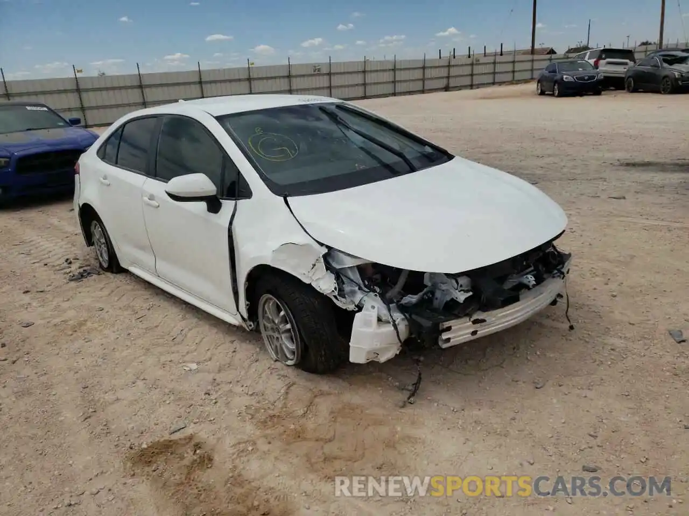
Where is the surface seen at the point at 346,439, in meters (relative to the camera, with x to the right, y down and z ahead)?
(0.01, 0.95, 3.00)

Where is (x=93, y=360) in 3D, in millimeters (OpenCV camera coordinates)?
(-1746, 713, 4000)

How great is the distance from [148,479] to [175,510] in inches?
11.1

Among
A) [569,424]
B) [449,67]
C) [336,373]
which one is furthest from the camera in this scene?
[449,67]

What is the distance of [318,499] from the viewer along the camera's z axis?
2623 mm

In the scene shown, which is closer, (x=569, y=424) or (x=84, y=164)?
(x=569, y=424)

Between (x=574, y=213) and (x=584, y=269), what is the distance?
170cm

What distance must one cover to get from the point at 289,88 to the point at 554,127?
19517mm

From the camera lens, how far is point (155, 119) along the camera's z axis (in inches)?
180

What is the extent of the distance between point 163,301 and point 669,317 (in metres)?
3.92

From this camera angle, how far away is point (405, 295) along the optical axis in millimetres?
3170

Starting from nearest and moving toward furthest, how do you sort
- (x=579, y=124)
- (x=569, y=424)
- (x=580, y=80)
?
(x=569, y=424) → (x=579, y=124) → (x=580, y=80)

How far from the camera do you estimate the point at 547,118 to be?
49.9 feet

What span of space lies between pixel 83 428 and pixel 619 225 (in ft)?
17.1

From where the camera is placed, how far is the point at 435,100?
2691 centimetres

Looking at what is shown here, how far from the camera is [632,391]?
3.23 m

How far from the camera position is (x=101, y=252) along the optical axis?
5.61m

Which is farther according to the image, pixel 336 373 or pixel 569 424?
pixel 336 373

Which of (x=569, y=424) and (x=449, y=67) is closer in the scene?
(x=569, y=424)

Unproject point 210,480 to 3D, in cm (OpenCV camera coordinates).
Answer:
(-65, 108, 279)

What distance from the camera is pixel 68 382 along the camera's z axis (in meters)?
3.73

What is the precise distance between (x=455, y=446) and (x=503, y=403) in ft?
1.57

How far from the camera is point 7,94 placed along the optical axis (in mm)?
22609
